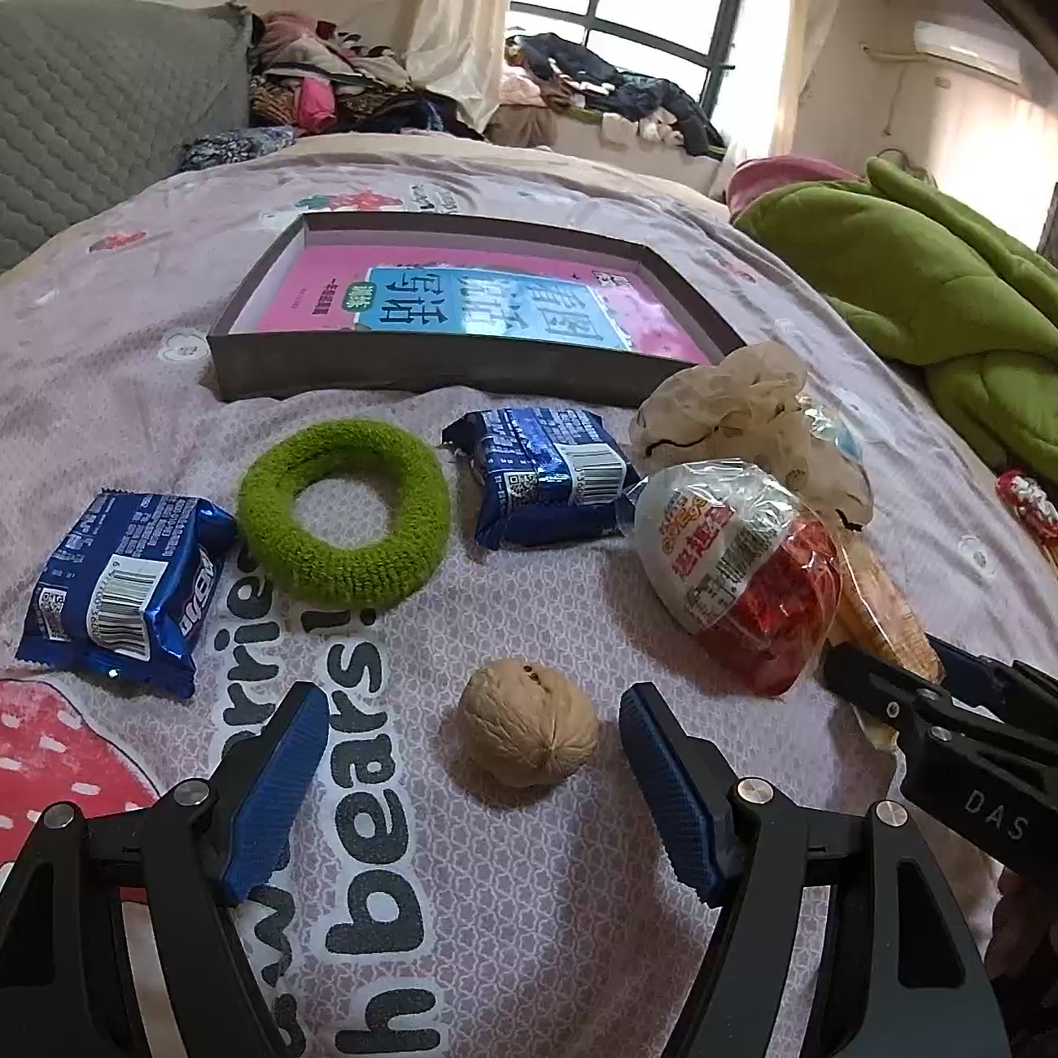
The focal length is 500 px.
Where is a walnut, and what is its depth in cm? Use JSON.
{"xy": [528, 733], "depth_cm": 10.1}
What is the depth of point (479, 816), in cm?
10.5
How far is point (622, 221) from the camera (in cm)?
51.9
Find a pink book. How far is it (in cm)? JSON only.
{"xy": [479, 306], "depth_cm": 29.4}
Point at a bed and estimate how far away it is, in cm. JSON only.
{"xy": [528, 937], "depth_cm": 8.7}
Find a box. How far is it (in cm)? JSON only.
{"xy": [455, 367], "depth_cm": 22.4}
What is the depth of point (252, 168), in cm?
60.1
